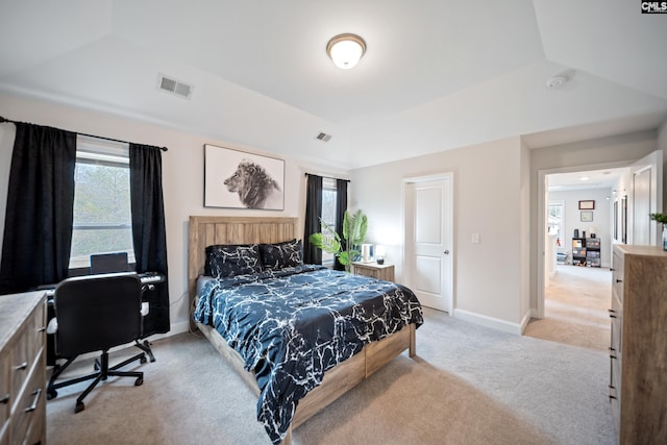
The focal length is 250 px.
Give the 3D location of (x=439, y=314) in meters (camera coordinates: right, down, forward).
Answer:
(1.57, 1.37, 3.76)

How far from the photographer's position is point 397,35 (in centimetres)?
201

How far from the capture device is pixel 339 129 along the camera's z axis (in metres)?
3.98

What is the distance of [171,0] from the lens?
1.68 metres

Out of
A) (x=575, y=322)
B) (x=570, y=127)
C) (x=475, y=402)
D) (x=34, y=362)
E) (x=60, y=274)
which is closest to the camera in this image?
(x=34, y=362)

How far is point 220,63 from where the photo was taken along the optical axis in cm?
231

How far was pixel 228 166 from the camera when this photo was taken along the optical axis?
11.2ft

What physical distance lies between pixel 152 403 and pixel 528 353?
3.44 meters

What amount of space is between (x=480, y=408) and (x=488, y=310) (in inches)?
69.6

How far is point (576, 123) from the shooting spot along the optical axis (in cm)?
271

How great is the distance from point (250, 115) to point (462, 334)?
12.3 feet

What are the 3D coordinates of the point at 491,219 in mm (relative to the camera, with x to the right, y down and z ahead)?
(2078, -41, 3326)

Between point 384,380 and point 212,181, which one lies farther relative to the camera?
point 212,181

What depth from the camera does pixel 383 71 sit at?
7.99ft

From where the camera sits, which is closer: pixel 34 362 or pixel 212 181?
pixel 34 362

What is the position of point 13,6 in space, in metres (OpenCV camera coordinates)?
(-1.96, -1.32, 1.55)

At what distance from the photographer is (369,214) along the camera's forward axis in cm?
483

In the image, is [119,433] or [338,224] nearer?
[119,433]

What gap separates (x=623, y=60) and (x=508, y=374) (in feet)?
8.56

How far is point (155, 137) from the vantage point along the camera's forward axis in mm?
2904

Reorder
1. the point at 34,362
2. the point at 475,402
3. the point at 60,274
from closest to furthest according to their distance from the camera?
the point at 34,362 → the point at 475,402 → the point at 60,274

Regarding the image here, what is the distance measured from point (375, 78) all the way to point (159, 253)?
2998 mm

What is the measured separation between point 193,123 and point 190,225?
1225 mm
